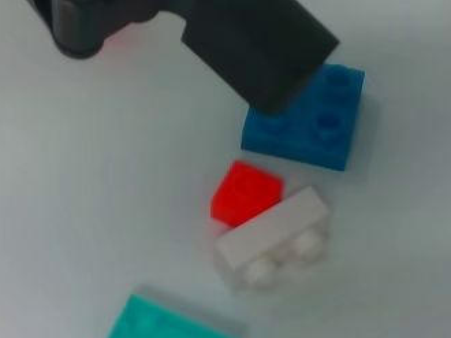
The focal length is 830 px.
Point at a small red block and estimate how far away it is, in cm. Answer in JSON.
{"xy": [246, 193], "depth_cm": 22.7}
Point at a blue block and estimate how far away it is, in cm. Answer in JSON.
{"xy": [309, 118], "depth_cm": 24.0}
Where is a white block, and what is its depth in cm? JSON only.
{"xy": [274, 242], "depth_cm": 21.6}
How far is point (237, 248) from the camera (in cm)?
21.6
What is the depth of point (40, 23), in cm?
26.9
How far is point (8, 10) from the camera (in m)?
0.272
